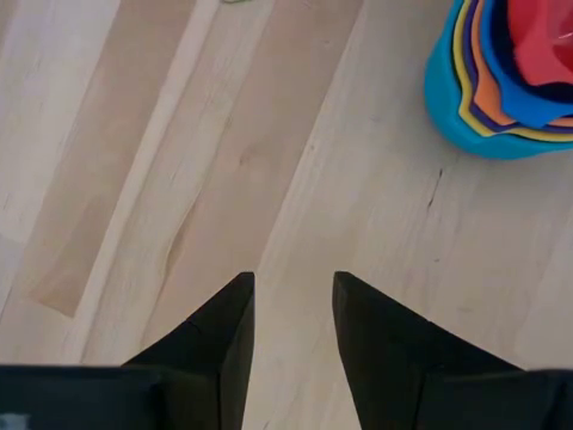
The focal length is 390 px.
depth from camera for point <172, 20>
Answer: ~23.0 cm
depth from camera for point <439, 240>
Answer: ~21.2 cm
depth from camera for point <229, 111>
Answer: ~22.4 cm
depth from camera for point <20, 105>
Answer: ~23.3 cm
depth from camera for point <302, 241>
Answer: ~21.7 cm
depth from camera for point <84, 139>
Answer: ~22.9 cm
